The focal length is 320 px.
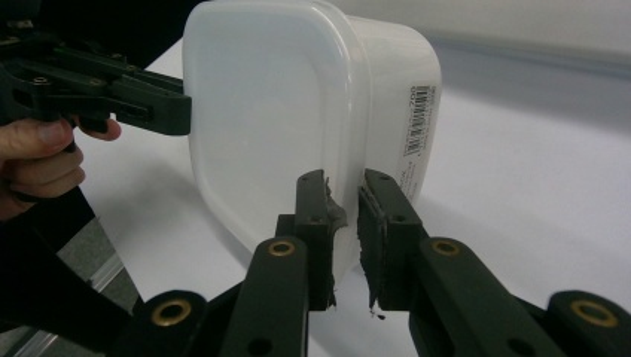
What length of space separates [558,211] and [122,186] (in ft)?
1.158

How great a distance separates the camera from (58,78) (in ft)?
0.550

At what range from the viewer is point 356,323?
17.5 cm

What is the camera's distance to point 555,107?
0.198m

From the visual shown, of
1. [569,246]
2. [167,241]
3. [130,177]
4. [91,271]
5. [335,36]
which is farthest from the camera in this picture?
[91,271]

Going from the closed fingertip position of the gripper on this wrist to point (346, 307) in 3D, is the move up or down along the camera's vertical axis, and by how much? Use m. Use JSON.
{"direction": "down", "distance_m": 0.066}

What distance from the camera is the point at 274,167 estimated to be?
0.161 meters

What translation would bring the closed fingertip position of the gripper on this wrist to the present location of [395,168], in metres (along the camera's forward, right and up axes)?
(0.030, 0.026, 0.011)

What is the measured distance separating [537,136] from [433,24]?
0.135 metres

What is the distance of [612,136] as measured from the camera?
178 millimetres

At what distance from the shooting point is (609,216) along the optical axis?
0.158 metres

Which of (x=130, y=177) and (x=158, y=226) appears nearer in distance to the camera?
(x=158, y=226)

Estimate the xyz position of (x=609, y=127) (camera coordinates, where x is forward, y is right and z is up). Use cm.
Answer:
(18.1, 16.6, 2.9)

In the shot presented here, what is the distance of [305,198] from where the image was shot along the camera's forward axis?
0.291ft

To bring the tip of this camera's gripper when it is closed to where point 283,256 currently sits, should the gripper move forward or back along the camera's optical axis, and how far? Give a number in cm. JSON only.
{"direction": "back", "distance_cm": 4.5}

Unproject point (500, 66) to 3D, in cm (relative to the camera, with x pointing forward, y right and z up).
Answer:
(23.0, 13.3, 8.0)

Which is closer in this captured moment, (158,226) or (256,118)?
(256,118)

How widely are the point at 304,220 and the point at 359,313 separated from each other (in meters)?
0.121

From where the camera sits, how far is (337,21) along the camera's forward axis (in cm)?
9.7

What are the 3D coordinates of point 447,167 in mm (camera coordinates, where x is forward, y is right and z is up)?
(204, 84, 7)

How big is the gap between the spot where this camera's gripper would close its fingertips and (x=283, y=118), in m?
0.049

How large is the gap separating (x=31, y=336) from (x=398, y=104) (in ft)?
5.162

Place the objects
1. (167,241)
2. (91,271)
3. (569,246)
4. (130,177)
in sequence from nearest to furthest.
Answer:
(569,246) < (167,241) < (130,177) < (91,271)

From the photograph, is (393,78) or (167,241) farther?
(167,241)

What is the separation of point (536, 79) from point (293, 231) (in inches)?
8.46

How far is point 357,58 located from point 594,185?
0.516 ft

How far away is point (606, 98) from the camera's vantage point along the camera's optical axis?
190mm
